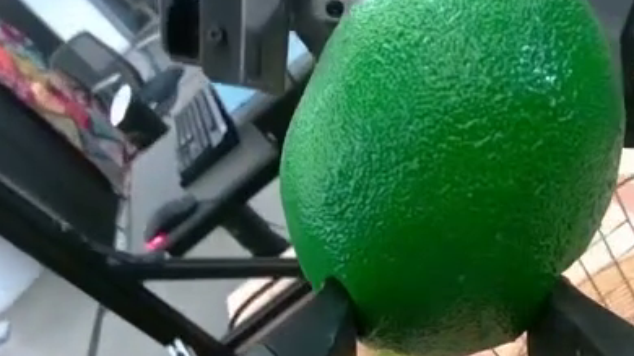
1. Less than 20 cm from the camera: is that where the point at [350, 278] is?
Yes.
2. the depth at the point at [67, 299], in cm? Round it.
Looks like 352 cm.
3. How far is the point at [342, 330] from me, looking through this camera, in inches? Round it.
That's 3 in.
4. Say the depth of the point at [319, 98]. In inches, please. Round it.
The point at [319, 98] sits about 4 in away.
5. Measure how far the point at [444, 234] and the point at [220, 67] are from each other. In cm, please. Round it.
~14 cm
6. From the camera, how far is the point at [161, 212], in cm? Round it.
It's 106 cm away.
